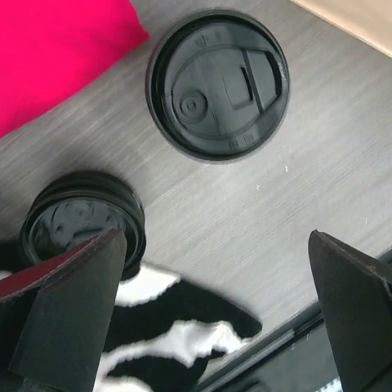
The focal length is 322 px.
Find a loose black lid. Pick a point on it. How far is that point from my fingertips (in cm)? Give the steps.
Where the fingertips would meet: pixel (216, 236), depth ≈ 14.9 cm
Loose black lid: pixel (82, 221), depth ≈ 24.7 cm
Forward = object depth − fingertip depth = 24.7 − 14.9 = 9.8 cm
Right of the fingertips ≈ -10.6 cm
Down from the fingertips ≈ 0.0 cm
Straight-line distance = √(forward² + right² + down²) = √(9.8² + (-10.6)² + 0.0²) = 14.4 cm
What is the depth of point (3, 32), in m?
0.214
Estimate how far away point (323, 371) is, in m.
0.441
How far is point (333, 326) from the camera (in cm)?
11.8
